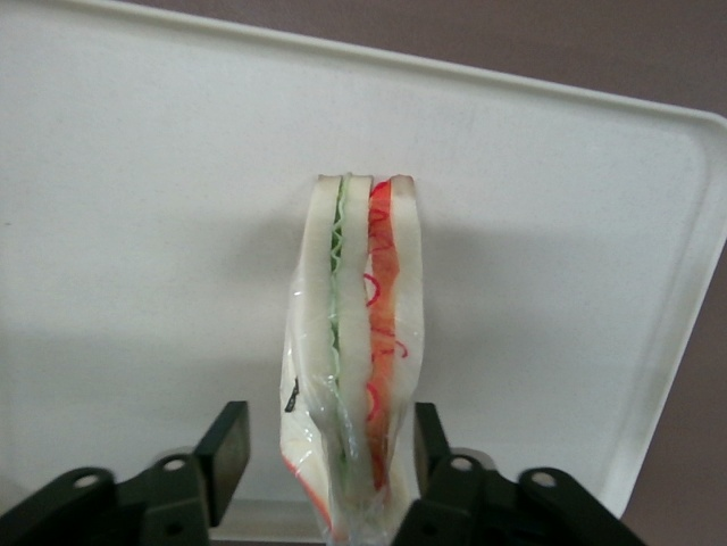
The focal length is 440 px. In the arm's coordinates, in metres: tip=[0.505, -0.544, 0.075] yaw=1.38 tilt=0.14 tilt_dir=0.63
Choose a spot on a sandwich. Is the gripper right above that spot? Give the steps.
Sandwich: pixel (353, 363)
Spot straight below the gripper: (333, 420)
Error right in the picture ≈ 0.008 m
Error up in the picture ≈ 0.023 m
Picture right, in the arm's axes = (cos(yaw), sin(yaw)) = (cos(1.38), sin(1.38)) = (0.190, 0.982)
Picture up, in the arm's axes = (-sin(yaw), cos(yaw)) = (-0.982, 0.190)
Move = error right · picture right + error up · picture up = 0.008 · (0.190, 0.982) + 0.023 · (-0.982, 0.190) = (-0.021, 0.012) m
Target = tip + move = (0.505, -0.544) + (-0.021, 0.012) = (0.484, -0.532) m
Distance to move = √((-0.021)² + 0.012²) = 0.024 m
Lined up (within 0.02 m)? 0.024 ≥ 0.02, so no
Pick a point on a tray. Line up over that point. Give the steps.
Tray: pixel (149, 226)
Spot straight below the gripper: (333, 420)
Error right in the picture ≈ -0.083 m
Error up in the picture ≈ 0.064 m
Picture right, in the arm's axes = (cos(yaw), sin(yaw)) = (cos(1.38), sin(1.38)) = (0.190, 0.982)
Picture up, in the arm's axes = (-sin(yaw), cos(yaw)) = (-0.982, 0.190)
Move = error right · picture right + error up · picture up = -0.083 · (0.190, 0.982) + 0.064 · (-0.982, 0.190) = (-0.079, -0.069) m
Target = tip + move = (0.505, -0.544) + (-0.079, -0.069) = (0.426, -0.613) m
Distance to move = √((-0.079)² + (-0.069)²) = 0.105 m
Lined up before the move (within 0.02 m)? 0.105 ≥ 0.02, so no
